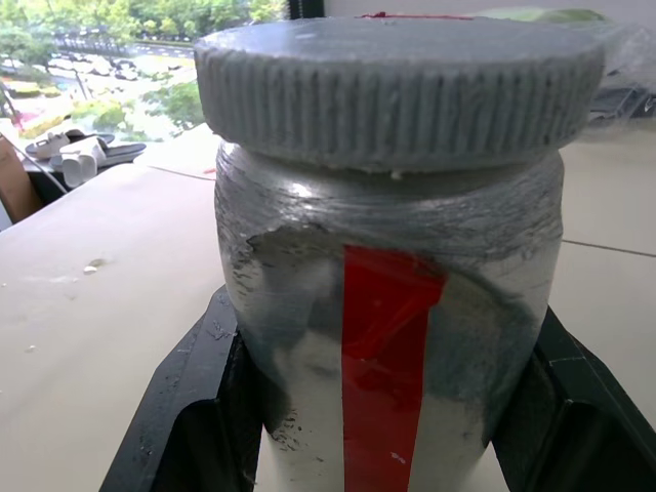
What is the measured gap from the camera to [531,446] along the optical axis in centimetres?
6.4

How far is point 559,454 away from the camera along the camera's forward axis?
0.061 m

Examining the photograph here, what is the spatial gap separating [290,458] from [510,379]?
43 millimetres

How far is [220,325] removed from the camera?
0.069m

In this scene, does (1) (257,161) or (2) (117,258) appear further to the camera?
(2) (117,258)

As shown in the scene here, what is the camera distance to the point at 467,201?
0.176ft

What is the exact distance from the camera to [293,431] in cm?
7.0

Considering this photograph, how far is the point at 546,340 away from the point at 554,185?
0.026m

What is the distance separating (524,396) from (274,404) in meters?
0.042

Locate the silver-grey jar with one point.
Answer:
[388,339]

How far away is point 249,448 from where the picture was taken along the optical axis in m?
0.070

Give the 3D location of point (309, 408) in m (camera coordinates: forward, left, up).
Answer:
(0.065, 0.003, -0.026)

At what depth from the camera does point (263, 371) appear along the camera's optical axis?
0.220 ft

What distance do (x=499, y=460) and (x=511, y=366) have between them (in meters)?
0.024

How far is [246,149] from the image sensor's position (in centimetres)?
5.6

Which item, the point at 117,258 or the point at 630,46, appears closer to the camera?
the point at 117,258

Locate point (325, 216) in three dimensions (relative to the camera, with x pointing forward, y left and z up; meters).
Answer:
(0.053, 0.000, 0.004)
